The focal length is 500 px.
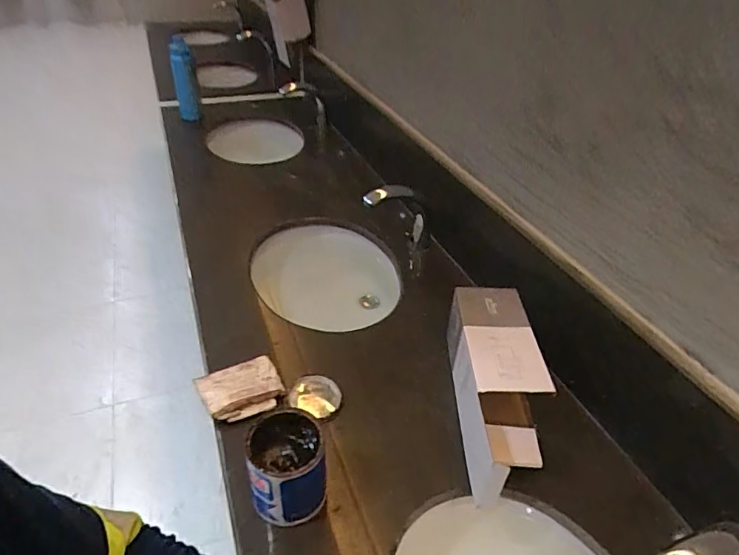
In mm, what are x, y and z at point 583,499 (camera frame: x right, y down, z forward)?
(343, 356, 795)

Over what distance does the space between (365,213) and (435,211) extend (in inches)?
7.58

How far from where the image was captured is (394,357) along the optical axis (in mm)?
952

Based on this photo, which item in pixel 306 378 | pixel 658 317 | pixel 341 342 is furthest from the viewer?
pixel 341 342

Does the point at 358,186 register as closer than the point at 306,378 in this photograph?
No

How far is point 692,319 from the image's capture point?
2.298 feet

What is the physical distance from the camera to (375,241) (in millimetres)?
1302

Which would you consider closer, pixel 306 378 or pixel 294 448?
pixel 294 448

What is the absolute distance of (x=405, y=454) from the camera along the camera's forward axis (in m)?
0.773

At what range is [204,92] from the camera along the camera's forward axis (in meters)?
2.003

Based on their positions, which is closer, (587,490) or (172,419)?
(587,490)

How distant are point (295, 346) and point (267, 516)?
36.3 centimetres

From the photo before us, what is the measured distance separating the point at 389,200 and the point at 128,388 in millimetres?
1301

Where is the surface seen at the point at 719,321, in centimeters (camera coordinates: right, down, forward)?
(46.6, 5.9, 66.1)

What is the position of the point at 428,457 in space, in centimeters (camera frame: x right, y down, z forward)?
(9.1, 27.9, 77.0)

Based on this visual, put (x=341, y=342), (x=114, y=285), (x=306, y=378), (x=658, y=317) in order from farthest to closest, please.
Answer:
1. (x=114, y=285)
2. (x=341, y=342)
3. (x=306, y=378)
4. (x=658, y=317)

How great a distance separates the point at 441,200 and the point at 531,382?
21.97 inches

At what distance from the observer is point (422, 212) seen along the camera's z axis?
1168 millimetres

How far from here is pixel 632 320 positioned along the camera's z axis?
768 mm

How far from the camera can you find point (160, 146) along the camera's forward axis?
2.089m

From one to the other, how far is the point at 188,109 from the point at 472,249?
1.183 m

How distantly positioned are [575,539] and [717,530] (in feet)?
0.709

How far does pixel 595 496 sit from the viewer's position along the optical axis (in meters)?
0.790
